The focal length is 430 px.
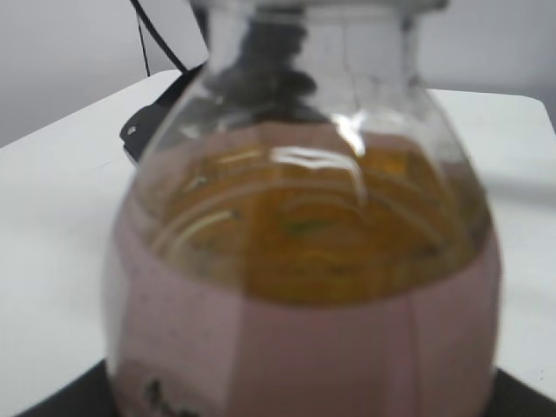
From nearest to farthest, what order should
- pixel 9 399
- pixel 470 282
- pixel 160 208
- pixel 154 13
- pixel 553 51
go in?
1. pixel 9 399
2. pixel 470 282
3. pixel 160 208
4. pixel 553 51
5. pixel 154 13

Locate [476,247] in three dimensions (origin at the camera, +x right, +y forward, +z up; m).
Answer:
(0.143, 0.314, -0.028)

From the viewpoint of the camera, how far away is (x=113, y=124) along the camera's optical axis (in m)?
0.524

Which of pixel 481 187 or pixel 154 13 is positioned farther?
pixel 154 13

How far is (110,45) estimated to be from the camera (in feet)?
2.133

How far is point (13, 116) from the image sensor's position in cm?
56.4

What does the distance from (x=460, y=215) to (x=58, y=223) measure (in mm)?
324

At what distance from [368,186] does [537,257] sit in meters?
0.135

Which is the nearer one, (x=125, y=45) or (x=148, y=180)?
(x=148, y=180)

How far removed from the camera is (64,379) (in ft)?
0.762

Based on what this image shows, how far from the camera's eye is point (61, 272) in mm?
304

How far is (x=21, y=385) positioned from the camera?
0.230 metres

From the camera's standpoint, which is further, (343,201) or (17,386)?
(343,201)

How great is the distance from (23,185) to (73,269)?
0.499 ft

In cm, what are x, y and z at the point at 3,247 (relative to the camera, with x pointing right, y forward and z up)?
(-20.6, 32.8, -2.9)

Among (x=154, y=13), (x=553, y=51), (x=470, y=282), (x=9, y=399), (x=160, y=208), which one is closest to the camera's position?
(x=9, y=399)

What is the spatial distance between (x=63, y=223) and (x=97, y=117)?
236 mm

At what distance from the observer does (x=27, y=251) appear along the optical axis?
0.324m

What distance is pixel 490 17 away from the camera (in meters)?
0.543

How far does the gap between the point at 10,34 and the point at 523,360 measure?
62.3 cm

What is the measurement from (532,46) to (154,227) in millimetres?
516

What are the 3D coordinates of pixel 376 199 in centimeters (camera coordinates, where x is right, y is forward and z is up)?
(8.2, 35.8, 0.8)

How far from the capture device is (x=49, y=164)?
0.442m
